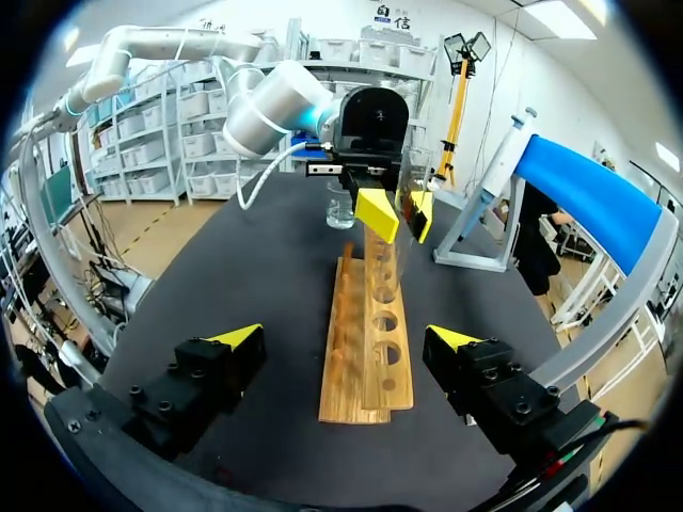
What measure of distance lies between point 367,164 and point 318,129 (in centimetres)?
15.0

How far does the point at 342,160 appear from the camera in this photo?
207 millimetres

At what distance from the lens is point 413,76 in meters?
1.324

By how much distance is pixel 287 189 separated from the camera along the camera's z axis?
600 millimetres

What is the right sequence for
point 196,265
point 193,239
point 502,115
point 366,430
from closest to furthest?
point 366,430 < point 196,265 < point 193,239 < point 502,115

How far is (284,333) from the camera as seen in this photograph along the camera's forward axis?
0.824ft

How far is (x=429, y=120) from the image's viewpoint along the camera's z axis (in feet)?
5.080

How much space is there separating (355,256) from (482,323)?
0.237m

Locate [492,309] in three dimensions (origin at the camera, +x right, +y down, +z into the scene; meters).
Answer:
(0.237, 0.098, 0.299)

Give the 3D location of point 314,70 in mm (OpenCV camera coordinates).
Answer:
(-299, -1682, 1624)

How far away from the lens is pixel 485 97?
1.656 m

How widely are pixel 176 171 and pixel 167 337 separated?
268.4cm

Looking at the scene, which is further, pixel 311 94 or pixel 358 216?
pixel 311 94

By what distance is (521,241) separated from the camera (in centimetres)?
117.0

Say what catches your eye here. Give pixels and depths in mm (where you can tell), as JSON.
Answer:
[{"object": "rack", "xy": [367, 353], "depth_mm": 153}, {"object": "pipette", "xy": [509, 149], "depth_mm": 216}, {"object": "blue stand", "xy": [588, 197]}, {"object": "glass beaker", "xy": [342, 210]}, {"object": "test tube", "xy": [400, 258], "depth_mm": 176}]

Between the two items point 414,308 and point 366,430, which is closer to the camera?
point 366,430

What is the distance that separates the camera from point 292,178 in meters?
0.672

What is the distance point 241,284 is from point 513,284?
0.488 m
